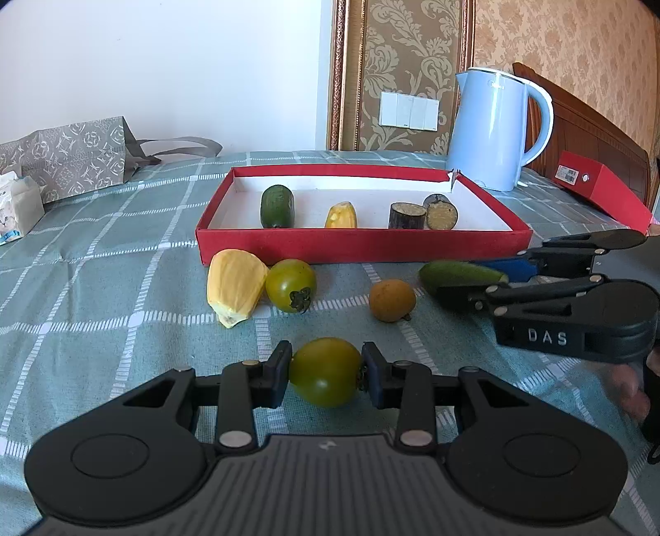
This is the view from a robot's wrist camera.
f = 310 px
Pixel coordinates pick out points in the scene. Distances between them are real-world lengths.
The estimated distance from the spot at (269, 12) to the spot at (78, 162) is 55.8cm.
The estimated distance from the spot at (277, 95) to the spot at (343, 305) is 67.0cm.
The estimated distance from the spot at (129, 181) to the spot at (447, 278) is 49.9cm.
The camera sees the spot at (277, 95) at a depth of 67.4cm.
